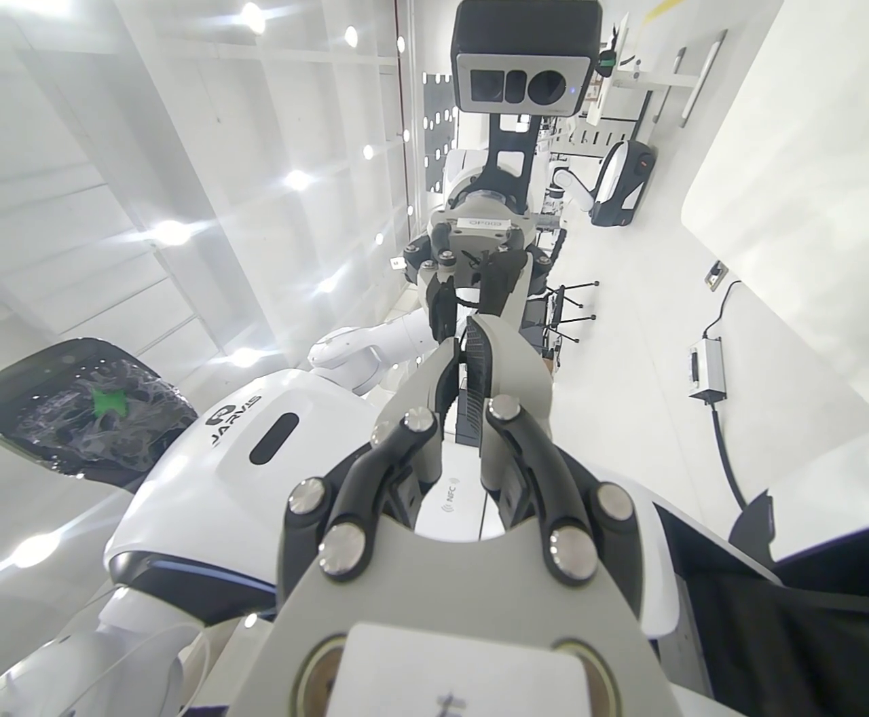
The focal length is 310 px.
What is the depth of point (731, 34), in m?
1.712
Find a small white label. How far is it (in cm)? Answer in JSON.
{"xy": [493, 225], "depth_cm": 19.4}
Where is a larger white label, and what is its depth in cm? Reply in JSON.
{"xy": [394, 671], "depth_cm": 4.5}
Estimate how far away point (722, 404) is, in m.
1.248
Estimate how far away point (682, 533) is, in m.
0.442
